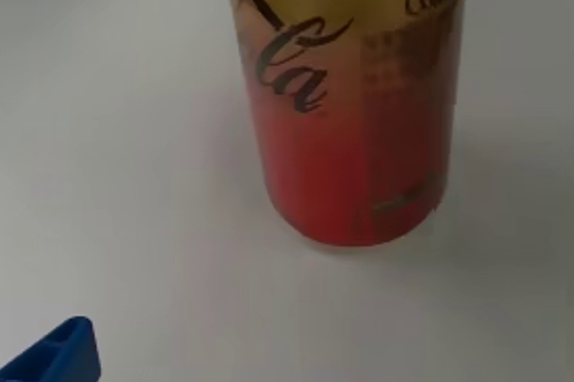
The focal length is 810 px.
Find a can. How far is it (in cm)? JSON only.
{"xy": [344, 46], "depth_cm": 20.2}
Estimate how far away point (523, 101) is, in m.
0.33
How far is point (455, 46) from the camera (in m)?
0.23
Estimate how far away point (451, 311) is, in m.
0.27
